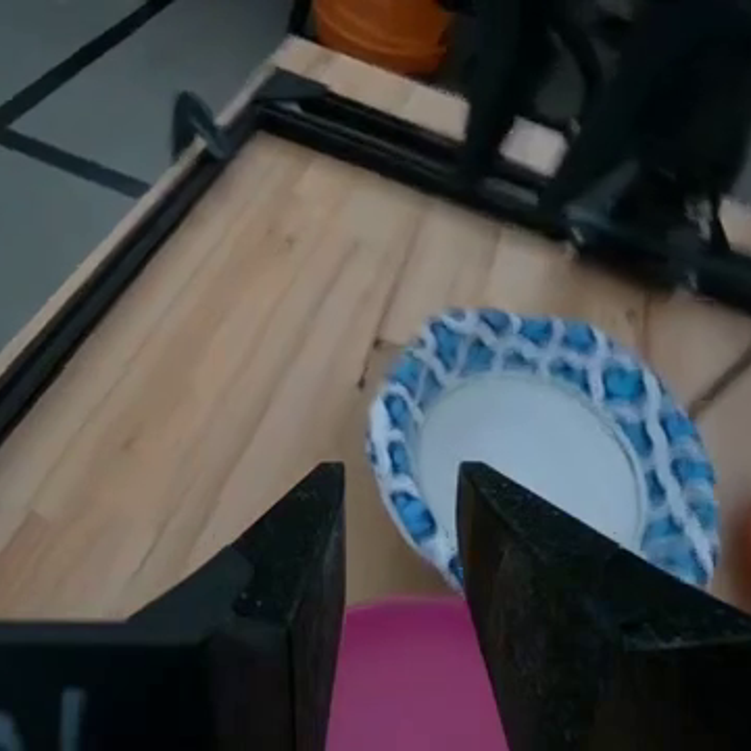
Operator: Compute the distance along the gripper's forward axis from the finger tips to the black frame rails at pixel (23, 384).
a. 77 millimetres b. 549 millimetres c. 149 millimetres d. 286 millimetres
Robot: d.
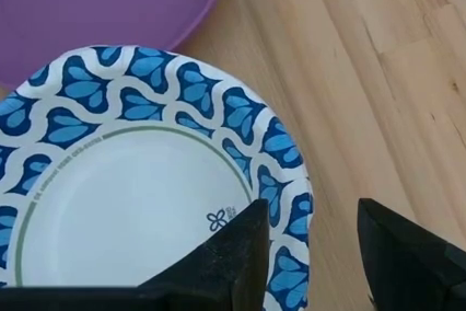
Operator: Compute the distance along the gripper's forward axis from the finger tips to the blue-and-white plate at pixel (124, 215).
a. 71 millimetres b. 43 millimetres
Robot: a.
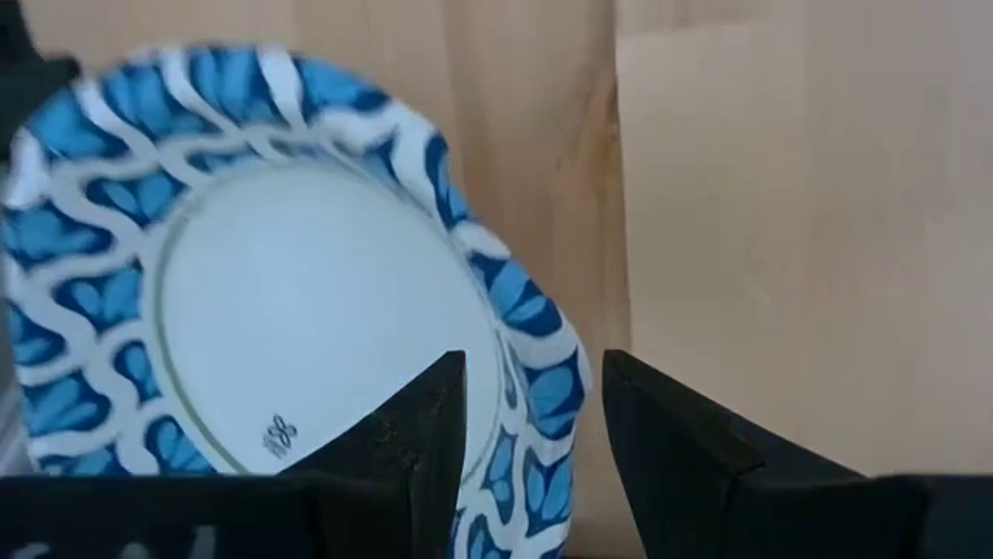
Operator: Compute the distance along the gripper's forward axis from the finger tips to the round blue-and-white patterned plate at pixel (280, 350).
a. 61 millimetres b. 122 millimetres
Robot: a.
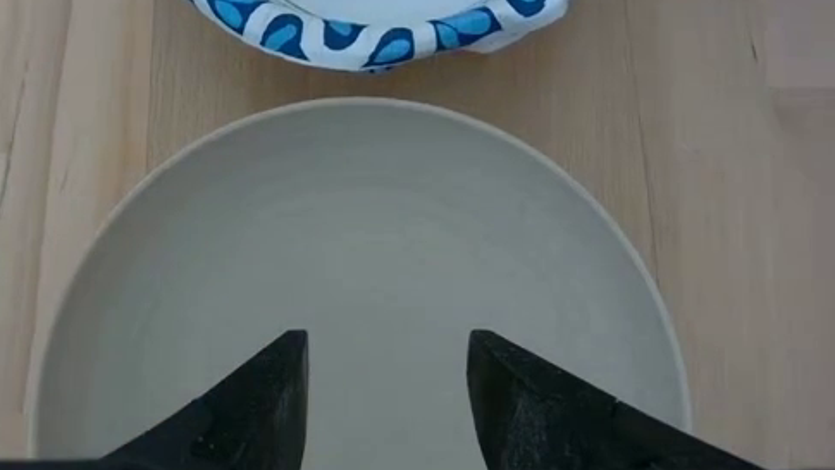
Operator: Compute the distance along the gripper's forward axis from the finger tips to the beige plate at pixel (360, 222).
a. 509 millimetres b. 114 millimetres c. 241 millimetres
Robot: b.
